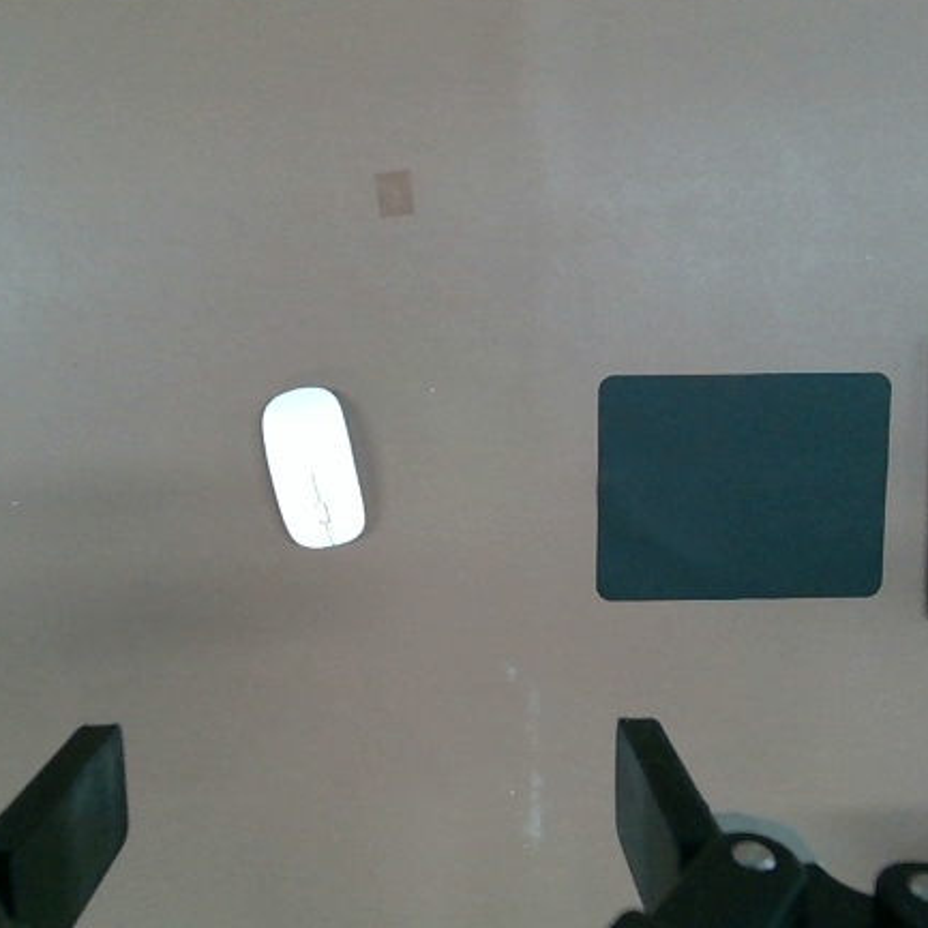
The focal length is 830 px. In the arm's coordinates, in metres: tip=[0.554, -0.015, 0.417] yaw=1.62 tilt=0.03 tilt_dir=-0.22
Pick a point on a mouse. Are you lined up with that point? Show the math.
Mouse: pixel (307, 446)
Spot straight below the gripper: (418, 438)
Gap right in the image ~ -0.076 m
Gap up in the image ~ -0.002 m
Image right, in the arm's axes = (cos(yaw), sin(yaw)) = (cos(1.62), sin(1.62)) = (-0.049, 0.999)
Image up, in the arm's axes = (-sin(yaw), cos(yaw)) = (-0.999, -0.049)
Move = gap right * image right + gap up * image up = -0.076 * (-0.049, 0.999) + (-0.002) * (-0.999, -0.049) = (0.006, -0.076) m
Target = tip + move = (0.554, -0.015) + (0.006, -0.076) = (0.560, -0.091) m
Distance to move = sqrt(0.006**2 + (-0.076)**2) = 0.076 m
Lined up (within 0.02 m)? 0.076 >= 0.02, so no
